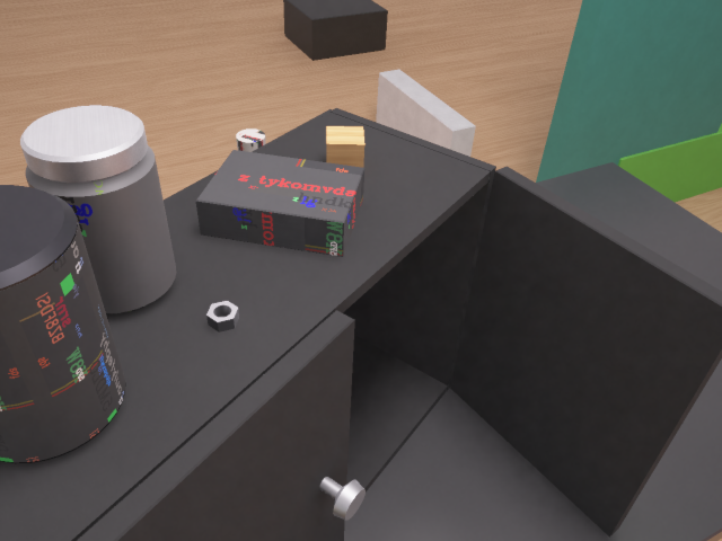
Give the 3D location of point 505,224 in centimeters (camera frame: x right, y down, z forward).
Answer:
(12.3, -3.9, 53.2)

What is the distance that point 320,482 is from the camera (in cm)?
44.3

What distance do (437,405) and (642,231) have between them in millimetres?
482

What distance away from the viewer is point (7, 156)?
2.509 metres

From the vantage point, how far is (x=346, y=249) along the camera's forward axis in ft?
1.403

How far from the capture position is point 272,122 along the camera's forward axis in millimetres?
2828

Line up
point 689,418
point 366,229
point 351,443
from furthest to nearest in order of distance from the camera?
point 689,418 > point 351,443 > point 366,229

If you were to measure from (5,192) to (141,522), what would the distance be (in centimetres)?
15.6

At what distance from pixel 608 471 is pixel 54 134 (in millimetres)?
494

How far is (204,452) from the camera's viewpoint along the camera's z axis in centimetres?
30.1

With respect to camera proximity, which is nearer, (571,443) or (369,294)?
(571,443)

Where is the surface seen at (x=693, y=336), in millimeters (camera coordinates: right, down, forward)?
(225, 45, 425)

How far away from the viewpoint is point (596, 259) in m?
0.468

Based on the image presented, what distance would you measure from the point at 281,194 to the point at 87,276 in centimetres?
17.6

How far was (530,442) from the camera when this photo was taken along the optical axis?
614 mm

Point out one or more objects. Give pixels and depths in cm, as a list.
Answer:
- box (282,202): 41.6 cm
- nut (220,311): 37.1 cm
- cube (345,145): 48.2 cm
- jar (107,197): 31.7 cm

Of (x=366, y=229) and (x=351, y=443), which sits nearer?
(x=366, y=229)

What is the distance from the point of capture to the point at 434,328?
0.654 m
